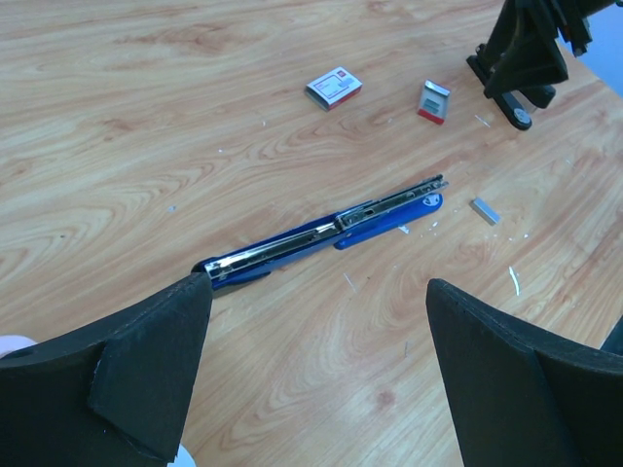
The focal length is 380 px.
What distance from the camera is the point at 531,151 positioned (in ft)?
1.781

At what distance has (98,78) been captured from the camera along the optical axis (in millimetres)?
385

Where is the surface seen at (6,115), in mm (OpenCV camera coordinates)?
(-279, -109, 337)

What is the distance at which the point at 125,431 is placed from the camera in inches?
3.43

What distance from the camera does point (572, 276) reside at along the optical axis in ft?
1.464

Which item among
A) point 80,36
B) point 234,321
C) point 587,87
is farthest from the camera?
point 587,87

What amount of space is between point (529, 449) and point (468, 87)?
593 mm

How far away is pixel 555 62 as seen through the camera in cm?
35.8

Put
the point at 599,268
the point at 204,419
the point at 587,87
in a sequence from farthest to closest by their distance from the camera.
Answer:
the point at 587,87 → the point at 599,268 → the point at 204,419

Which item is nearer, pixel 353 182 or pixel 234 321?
pixel 234 321

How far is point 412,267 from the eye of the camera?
38.7cm

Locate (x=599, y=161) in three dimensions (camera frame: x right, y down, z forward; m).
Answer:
(0.437, -0.118, 0.583)

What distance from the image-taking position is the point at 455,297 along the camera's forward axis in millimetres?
122

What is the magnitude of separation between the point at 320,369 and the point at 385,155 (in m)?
0.261

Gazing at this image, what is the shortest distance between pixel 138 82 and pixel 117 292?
23.3cm

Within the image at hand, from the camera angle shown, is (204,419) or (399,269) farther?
(399,269)

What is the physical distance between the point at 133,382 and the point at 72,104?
14.56 inches

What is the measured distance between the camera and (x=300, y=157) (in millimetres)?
413

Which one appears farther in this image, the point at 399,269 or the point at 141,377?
the point at 399,269

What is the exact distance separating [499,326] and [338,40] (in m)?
0.531

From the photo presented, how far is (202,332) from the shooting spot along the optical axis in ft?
0.443

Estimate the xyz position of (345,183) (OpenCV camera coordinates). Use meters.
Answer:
(0.030, -0.058, 0.413)

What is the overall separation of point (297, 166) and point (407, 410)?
25.6cm
